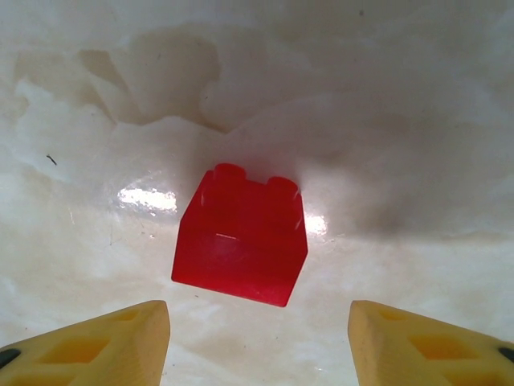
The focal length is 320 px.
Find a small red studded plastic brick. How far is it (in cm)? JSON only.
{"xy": [242, 236], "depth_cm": 7.6}
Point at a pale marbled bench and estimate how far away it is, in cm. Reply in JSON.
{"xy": [97, 121], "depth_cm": 9.6}
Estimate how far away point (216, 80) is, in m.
0.09
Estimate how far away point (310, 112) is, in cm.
9.1
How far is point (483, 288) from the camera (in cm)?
11.6
